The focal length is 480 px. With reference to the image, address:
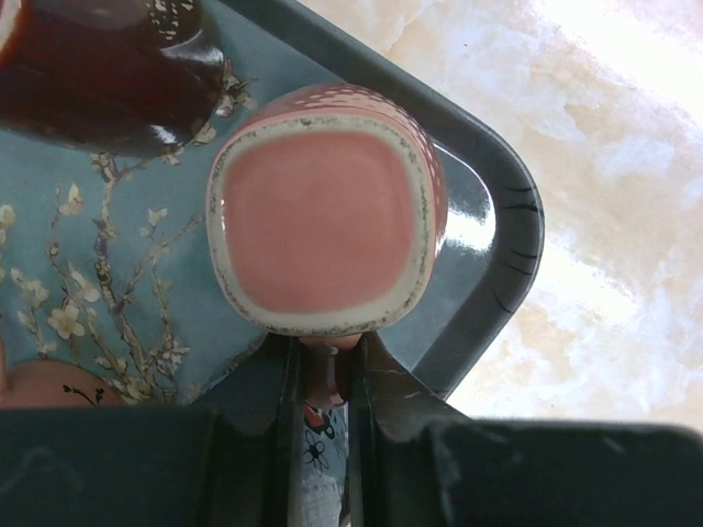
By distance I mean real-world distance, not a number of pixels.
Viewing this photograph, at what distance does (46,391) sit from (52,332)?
2.8 cm

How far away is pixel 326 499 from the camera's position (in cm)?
15.8

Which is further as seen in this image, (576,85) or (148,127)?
(576,85)

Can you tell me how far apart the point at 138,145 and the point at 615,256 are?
6.86 inches

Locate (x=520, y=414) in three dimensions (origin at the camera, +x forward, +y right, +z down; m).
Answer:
(0.199, 0.069, 0.062)

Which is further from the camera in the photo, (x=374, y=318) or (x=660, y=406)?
(x=660, y=406)

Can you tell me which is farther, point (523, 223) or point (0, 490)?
point (523, 223)

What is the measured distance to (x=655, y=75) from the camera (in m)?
0.17

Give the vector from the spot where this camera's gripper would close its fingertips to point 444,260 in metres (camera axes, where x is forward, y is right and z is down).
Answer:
(0.031, 0.042, -0.020)

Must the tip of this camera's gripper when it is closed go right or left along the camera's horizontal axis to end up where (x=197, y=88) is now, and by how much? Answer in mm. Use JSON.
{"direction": "left", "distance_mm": 42}

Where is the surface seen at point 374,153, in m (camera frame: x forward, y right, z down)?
(0.084, 0.004, -0.019)

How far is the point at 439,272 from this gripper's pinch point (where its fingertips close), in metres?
0.05

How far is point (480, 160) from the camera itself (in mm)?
167

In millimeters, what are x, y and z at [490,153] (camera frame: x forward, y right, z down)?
(162, 46, -37)

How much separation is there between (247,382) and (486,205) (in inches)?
4.63

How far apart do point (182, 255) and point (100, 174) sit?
4.4cm

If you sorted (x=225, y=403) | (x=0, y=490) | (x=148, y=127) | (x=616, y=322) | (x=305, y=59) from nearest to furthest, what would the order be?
(x=0, y=490)
(x=225, y=403)
(x=148, y=127)
(x=305, y=59)
(x=616, y=322)

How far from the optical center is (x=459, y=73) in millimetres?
167

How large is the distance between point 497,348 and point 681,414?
7.9cm

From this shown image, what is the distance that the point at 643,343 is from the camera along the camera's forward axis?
189mm

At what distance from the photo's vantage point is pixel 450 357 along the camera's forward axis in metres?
0.18

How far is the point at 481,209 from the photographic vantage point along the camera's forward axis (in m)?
0.17

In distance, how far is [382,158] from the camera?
0.08m

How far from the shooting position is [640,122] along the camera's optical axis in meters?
0.17

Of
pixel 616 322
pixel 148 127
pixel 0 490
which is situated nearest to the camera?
pixel 0 490

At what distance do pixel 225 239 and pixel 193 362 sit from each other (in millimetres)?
122

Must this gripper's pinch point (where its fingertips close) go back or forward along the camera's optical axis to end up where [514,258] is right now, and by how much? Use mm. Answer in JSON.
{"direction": "forward", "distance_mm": 22}
